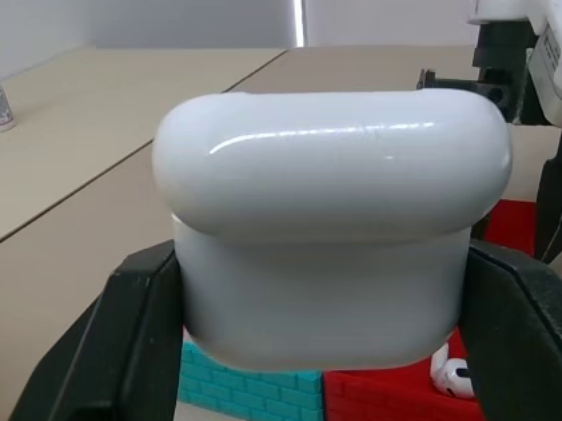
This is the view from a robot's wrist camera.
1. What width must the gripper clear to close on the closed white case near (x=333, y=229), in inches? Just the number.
1.8
